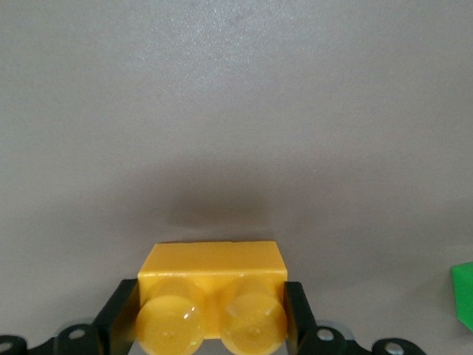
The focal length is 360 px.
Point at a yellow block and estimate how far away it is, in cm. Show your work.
Pixel: (203, 289)
Edge pixels: (210, 242), (212, 338)
Span in the image = √((212 - 210)² + (338 - 242)²) = 96 px
Physical span ≈ 4.3 cm
Depth = focal length × physical span / span in the image = 360 × 4.3 / 96 = 16.1 cm
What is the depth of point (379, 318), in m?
0.194
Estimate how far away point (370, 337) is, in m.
0.195
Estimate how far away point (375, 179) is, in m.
0.185
